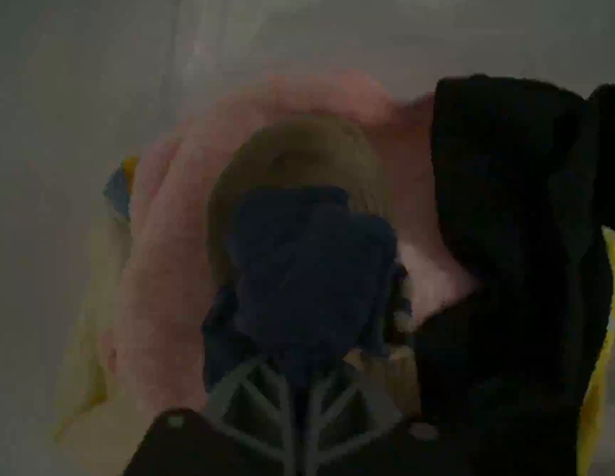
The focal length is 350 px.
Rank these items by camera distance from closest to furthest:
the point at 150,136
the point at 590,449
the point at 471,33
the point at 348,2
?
the point at 590,449 → the point at 471,33 → the point at 348,2 → the point at 150,136

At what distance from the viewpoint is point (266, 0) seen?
287 mm

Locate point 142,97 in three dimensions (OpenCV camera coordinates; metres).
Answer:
(-0.175, -0.151, 0.355)

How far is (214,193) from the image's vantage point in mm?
135

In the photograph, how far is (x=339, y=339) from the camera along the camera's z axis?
99 millimetres

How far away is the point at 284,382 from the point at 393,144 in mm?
100

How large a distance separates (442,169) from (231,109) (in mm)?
88

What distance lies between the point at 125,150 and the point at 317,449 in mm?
379

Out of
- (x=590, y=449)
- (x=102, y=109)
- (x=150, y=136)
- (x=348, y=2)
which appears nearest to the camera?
(x=590, y=449)

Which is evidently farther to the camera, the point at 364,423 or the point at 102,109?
the point at 102,109

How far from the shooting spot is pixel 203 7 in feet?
1.044

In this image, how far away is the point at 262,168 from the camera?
12.9 cm

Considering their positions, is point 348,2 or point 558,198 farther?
point 348,2

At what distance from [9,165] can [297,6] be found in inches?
14.34

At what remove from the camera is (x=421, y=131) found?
0.136m

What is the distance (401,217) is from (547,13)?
0.192 meters

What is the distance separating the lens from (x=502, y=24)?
8.27 inches

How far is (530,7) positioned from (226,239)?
0.812 ft

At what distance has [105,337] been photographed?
23.4cm

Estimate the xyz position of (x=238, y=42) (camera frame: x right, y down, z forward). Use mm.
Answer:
(-60, -172, 295)

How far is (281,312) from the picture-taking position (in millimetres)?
101

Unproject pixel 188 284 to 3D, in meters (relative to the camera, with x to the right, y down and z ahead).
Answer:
(-0.051, 0.020, 0.147)

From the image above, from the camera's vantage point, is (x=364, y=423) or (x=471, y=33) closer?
(x=364, y=423)
